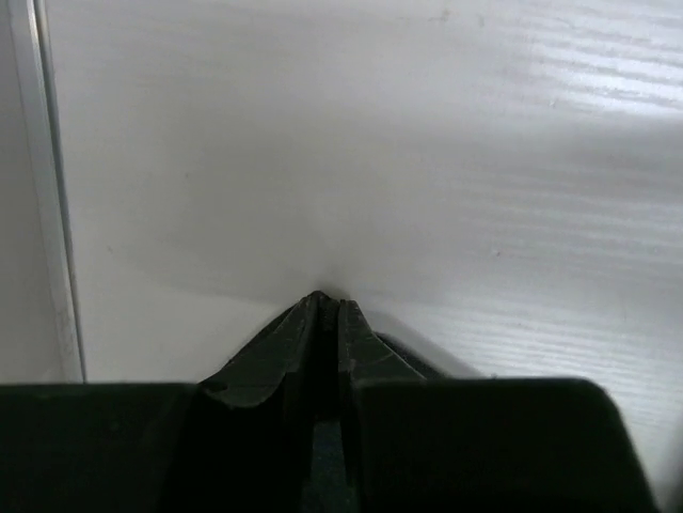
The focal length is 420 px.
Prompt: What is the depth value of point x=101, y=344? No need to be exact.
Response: 0.18 m

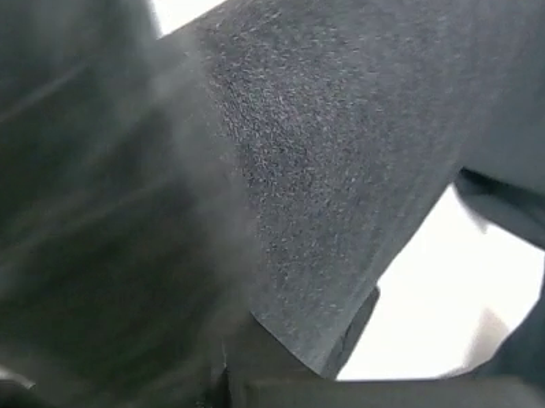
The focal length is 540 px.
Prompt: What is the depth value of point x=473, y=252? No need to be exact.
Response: 0.52 m

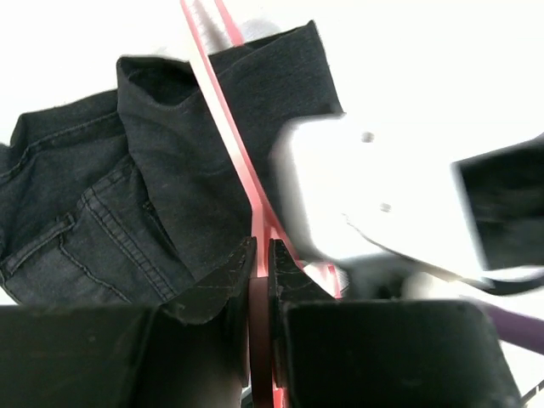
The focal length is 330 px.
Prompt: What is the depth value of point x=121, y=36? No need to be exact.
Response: 0.25 m

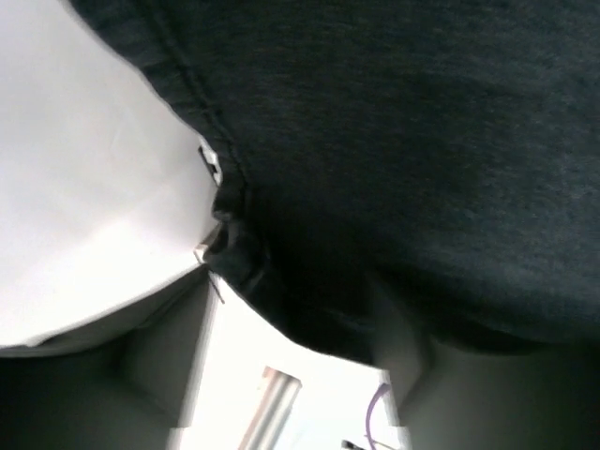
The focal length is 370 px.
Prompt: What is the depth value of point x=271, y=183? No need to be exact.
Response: 0.15 m

